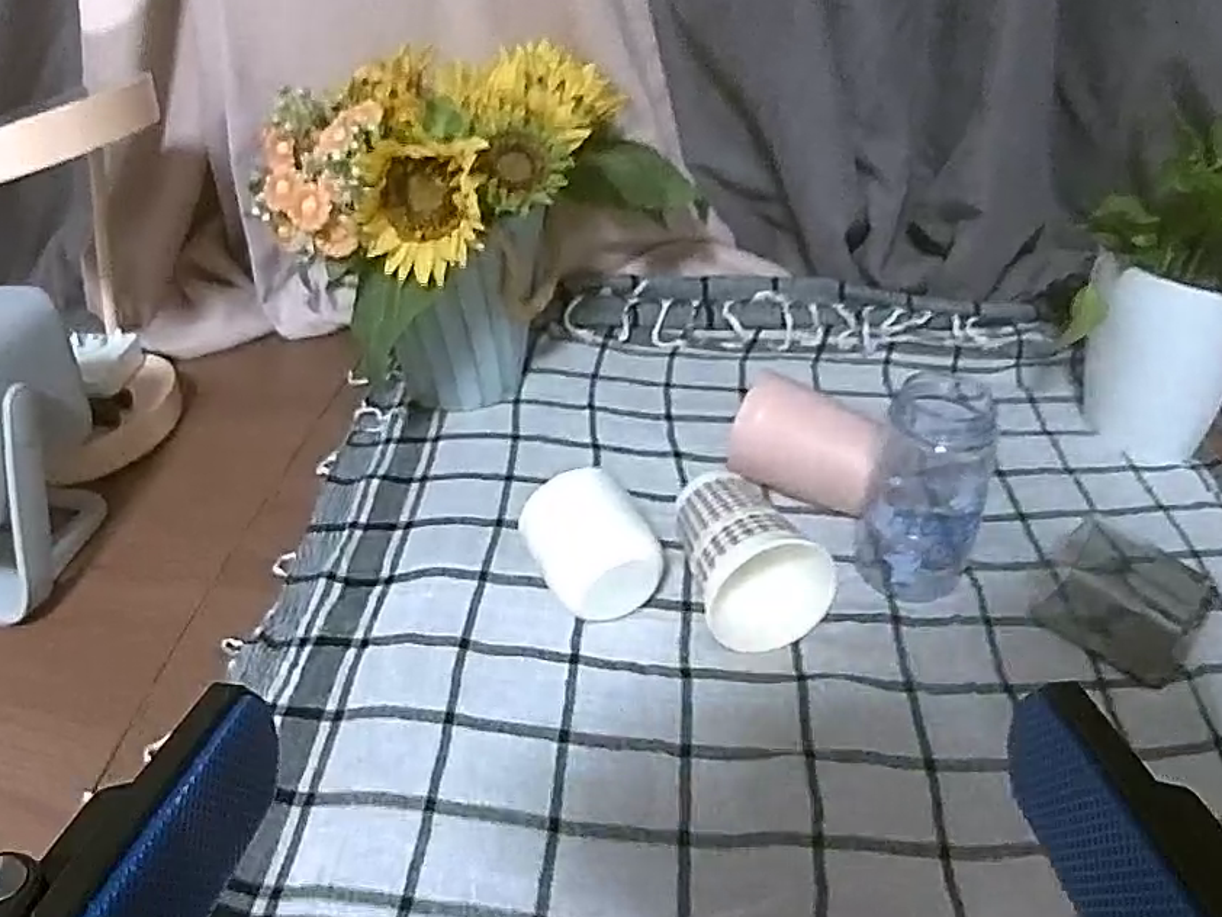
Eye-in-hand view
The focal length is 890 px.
Input: If the potted plant started tipping sideways toward the pink cup at [801, 440], which side of the potted plant, left or right as the camera sees it, would need a brace?
Output: left
Input: Seen from the camera, does reaching the white cup at [589, 541] from its right put the hand between the potted plant and the white cup at [589, 541]?
Output: yes
Input: Sliding the patterned paper cup at [751, 562] straight sideways in the image until it meets the sunflower vase, which direction would it travel: left or right?
Output: left
